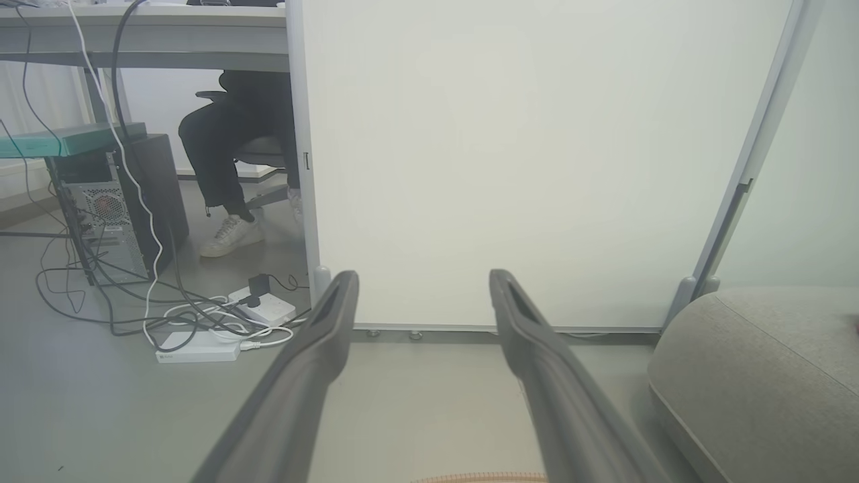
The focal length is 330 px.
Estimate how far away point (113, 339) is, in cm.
85.8
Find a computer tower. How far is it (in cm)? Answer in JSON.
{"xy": [105, 215], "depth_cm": 100.6}
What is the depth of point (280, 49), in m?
0.66
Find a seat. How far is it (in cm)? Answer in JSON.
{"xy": [260, 151], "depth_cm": 143.0}
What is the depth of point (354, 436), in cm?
65.3
